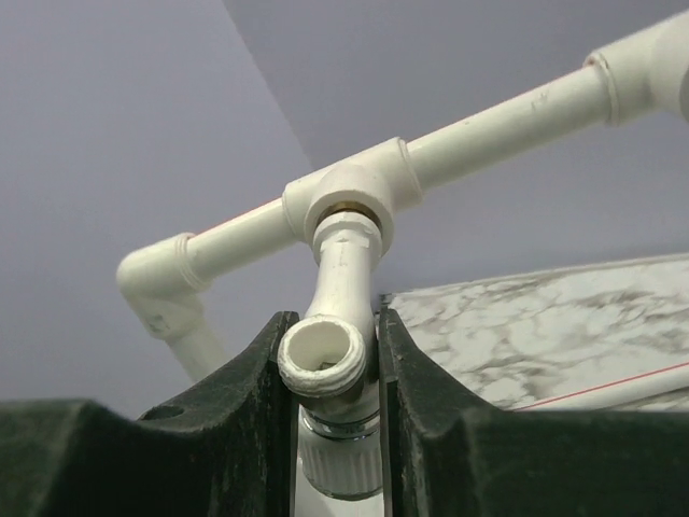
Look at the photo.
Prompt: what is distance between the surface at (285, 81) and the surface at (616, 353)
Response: 0.633 metres.

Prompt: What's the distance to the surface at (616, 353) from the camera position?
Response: 0.549 metres.

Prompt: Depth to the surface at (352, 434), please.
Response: 0.127 metres.

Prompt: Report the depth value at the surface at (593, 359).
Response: 0.557 metres.

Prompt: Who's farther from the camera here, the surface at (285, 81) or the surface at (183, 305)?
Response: The surface at (285, 81).

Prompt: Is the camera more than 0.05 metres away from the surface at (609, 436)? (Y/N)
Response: N.

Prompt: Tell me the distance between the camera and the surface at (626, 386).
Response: 0.486 metres.

